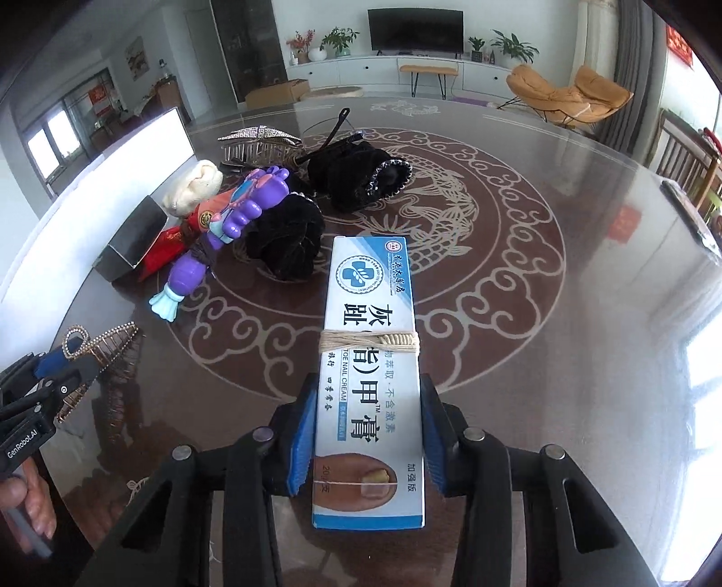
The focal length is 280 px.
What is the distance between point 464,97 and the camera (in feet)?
6.168

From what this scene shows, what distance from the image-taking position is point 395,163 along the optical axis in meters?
0.165

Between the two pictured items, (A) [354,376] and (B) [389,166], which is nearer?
(A) [354,376]

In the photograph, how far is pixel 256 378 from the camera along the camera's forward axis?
139 millimetres

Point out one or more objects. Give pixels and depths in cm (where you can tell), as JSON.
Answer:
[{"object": "black pouch", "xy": [356, 180], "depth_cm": 16.7}, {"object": "black scrunchie", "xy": [289, 244], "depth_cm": 15.5}, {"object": "dark glass table", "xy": [563, 361]}]

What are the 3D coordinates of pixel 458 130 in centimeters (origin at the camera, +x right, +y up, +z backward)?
(12.1, 23.4, -29.4)

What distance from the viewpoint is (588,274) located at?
0.156 m

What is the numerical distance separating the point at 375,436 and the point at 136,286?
0.247 meters

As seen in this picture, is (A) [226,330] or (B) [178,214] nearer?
(A) [226,330]

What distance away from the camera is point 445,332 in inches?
5.67

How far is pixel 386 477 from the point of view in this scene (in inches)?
3.43

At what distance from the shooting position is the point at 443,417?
0.086m

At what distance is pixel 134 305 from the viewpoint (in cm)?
18.1

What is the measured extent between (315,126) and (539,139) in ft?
1.075

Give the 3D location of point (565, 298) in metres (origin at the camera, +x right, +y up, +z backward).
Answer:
(0.130, 0.007, -0.147)

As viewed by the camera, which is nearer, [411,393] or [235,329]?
[411,393]

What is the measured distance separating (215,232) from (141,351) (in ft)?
0.351

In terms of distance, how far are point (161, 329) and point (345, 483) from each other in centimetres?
16.8
